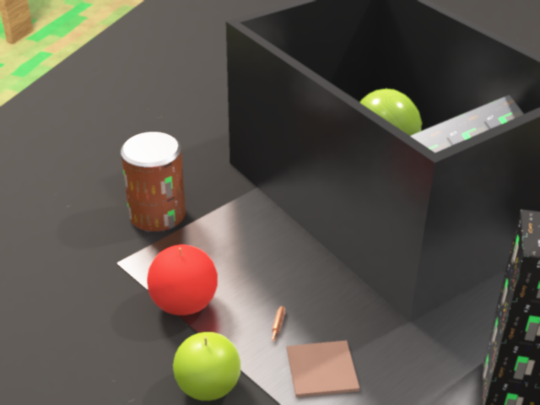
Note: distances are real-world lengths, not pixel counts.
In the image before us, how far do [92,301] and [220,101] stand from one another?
47.4cm

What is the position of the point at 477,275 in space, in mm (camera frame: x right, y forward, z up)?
(245, 967, -86)

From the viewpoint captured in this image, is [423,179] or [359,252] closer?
[423,179]

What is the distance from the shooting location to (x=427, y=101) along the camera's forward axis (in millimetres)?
1151

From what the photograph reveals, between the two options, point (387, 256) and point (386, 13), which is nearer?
point (387, 256)

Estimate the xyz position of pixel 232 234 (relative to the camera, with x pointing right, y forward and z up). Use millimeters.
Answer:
(-48, 1049, -42)

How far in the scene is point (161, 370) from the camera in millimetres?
872

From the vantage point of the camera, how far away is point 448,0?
163.5 centimetres

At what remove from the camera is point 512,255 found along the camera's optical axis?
0.767 m

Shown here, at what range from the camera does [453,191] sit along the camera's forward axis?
841mm

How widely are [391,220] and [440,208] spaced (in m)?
0.064

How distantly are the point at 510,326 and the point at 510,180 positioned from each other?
0.203 m

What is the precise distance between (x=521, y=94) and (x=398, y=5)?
0.231 m

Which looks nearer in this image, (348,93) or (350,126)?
(350,126)

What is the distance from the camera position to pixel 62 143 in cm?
121.6

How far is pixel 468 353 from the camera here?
2.925 feet

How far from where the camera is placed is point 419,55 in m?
1.130
